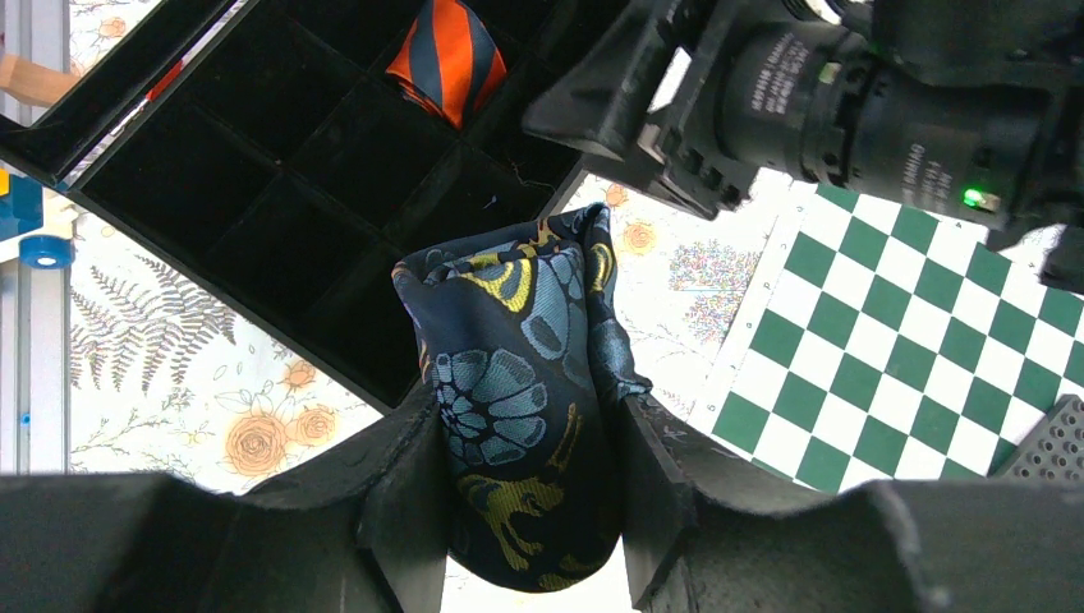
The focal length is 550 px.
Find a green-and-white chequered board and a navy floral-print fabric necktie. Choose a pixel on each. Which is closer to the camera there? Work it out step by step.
Green-and-white chequered board: pixel (901, 354), depth ≈ 44.8 cm
Navy floral-print fabric necktie: pixel (506, 293), depth ≈ 11.0 cm
Compare the depths: 11.0 < 44.8
Closer: navy floral-print fabric necktie
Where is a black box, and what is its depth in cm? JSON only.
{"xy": [280, 175], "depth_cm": 35.2}
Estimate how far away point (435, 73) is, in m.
0.35
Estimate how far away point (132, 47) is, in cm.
32.2
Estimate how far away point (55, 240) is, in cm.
37.0
